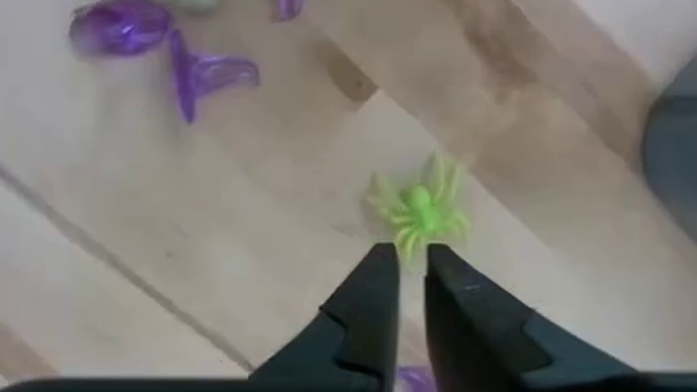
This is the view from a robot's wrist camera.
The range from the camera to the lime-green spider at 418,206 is 15 centimetres.
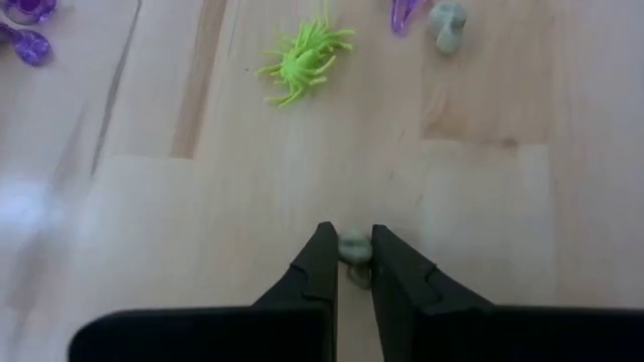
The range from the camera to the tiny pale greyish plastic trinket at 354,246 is 11 centimetres.
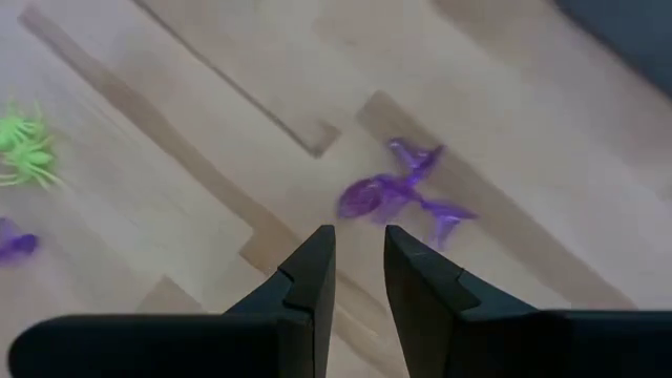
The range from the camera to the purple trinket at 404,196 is 15 centimetres.
